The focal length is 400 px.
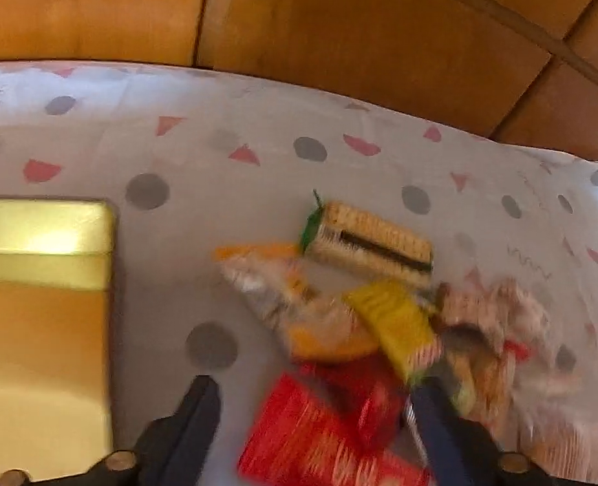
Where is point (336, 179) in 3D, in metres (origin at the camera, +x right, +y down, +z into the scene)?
(0.031, -0.053, 0.332)

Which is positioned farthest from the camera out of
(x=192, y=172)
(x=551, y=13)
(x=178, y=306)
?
(x=551, y=13)

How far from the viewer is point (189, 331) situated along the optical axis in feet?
0.732

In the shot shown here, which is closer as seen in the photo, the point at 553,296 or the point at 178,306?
the point at 178,306

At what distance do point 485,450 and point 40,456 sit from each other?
17.0cm

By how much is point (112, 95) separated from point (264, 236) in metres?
0.200

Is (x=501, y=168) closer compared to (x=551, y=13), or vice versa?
(x=551, y=13)

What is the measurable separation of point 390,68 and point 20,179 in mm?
385

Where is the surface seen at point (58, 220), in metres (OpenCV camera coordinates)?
(-0.134, -0.015, 0.192)

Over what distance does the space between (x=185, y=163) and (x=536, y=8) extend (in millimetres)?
404

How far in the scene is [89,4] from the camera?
0.316m

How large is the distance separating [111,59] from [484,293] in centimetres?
45.0

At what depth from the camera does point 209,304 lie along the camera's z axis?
237 millimetres

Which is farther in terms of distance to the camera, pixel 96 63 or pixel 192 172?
pixel 96 63

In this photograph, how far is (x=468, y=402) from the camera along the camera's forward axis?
0.715 ft

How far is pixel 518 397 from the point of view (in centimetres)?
23.1

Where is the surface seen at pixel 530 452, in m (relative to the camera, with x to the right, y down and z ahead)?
(0.150, 0.133, 0.199)

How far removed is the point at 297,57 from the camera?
0.402 m

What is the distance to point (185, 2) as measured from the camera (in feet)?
1.108

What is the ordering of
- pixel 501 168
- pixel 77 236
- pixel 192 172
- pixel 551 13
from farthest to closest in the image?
pixel 501 168
pixel 551 13
pixel 192 172
pixel 77 236

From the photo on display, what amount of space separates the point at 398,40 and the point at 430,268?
260mm

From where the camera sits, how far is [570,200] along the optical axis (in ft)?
1.534

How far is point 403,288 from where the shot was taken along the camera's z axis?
0.256 metres
